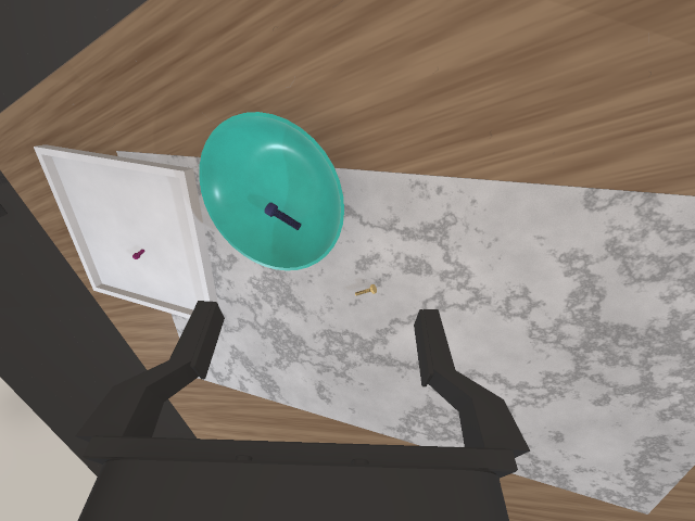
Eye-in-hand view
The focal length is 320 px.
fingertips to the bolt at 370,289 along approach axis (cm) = 11.3
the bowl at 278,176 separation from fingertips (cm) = 19.1
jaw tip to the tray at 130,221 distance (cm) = 35.8
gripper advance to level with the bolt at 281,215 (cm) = 15.6
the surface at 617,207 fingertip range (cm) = 23.0
